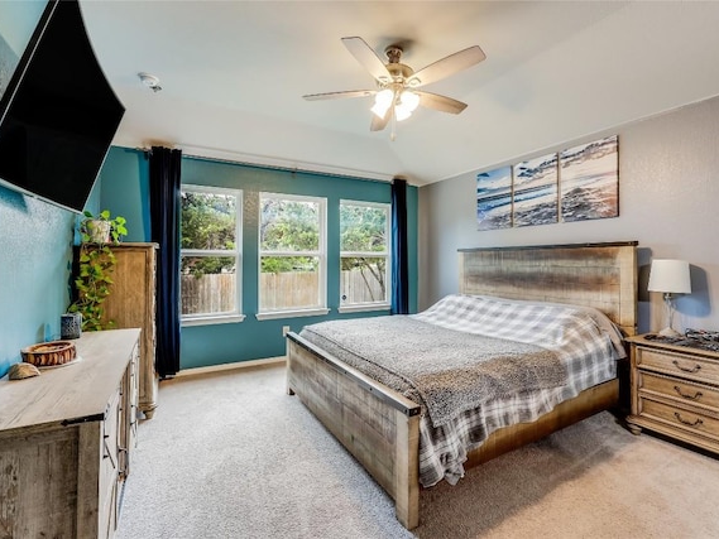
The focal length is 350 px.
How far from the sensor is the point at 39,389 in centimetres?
133

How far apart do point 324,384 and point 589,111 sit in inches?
124

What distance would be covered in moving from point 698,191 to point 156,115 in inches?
183

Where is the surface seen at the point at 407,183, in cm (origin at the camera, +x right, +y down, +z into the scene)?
(72, -127, 516)

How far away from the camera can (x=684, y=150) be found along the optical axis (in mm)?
2559

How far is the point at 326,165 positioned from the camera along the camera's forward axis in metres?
4.53

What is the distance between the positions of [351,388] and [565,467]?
4.56 feet

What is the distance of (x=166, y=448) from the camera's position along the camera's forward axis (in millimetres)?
2440

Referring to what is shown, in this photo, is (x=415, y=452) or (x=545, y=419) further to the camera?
(x=545, y=419)

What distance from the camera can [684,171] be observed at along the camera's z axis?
2.56m

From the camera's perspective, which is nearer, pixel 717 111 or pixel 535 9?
pixel 535 9

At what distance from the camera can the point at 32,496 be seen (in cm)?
106

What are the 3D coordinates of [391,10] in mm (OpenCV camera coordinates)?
(191, -1526, 2061)

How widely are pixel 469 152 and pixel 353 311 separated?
253 centimetres

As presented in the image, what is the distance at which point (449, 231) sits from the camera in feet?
16.0

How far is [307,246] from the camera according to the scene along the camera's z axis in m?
4.67

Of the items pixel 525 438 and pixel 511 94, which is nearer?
pixel 525 438

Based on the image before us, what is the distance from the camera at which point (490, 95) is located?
3.08 meters

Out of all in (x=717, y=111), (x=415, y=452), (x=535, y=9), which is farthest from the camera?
(x=717, y=111)

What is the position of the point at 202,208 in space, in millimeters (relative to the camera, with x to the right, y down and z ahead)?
(-1782, -695, 4127)

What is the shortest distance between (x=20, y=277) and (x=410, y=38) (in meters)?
2.53

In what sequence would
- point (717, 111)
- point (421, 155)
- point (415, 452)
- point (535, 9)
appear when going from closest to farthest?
point (415, 452), point (535, 9), point (717, 111), point (421, 155)

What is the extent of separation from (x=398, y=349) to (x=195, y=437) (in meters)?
1.61
